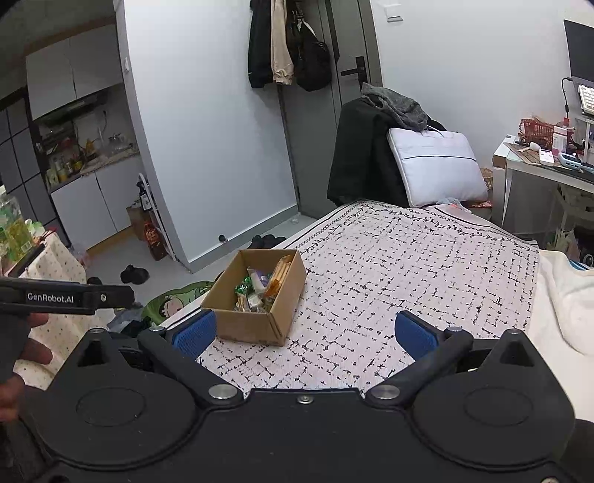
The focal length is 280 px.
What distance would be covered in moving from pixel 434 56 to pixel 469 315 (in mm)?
1058

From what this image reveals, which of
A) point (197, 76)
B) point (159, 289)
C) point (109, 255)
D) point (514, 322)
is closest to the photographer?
point (514, 322)

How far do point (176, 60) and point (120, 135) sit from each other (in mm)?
1605

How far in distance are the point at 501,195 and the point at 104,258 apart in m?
2.63

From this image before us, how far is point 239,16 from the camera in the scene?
1.24 m

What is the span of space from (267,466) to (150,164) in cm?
156.7

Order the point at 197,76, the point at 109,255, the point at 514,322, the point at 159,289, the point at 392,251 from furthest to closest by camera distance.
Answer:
1. the point at 109,255
2. the point at 159,289
3. the point at 197,76
4. the point at 392,251
5. the point at 514,322

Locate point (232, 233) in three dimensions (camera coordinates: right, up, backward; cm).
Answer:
(-46.0, 6.9, -172.7)

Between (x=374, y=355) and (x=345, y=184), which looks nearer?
(x=374, y=355)

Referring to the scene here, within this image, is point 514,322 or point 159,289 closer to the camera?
point 514,322

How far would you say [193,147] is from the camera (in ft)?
4.54

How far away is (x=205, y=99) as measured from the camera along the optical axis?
1333mm

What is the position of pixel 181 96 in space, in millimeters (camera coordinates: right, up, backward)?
(-666, 799, -1233)

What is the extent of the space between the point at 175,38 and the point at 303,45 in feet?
2.32

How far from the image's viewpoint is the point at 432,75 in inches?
36.94

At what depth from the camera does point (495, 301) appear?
45.1cm

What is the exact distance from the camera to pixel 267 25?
1.23 meters

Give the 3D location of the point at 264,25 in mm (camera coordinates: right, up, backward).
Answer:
(-238, 1282, -1231)

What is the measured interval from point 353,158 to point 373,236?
0.29 meters

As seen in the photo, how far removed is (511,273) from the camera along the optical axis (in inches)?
19.82

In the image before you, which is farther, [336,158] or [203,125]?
[203,125]

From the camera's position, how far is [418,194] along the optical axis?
806 millimetres

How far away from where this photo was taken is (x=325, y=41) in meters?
1.21
